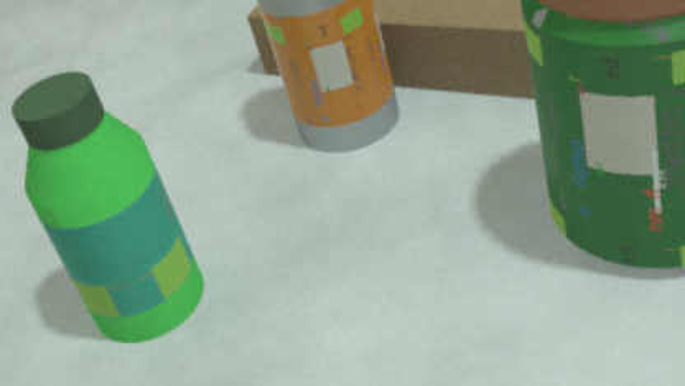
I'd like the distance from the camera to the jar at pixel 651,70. 11 inches
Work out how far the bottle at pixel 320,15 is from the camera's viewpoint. 16 inches
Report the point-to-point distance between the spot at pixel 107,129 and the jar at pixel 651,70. 7 inches
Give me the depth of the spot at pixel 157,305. 15 inches
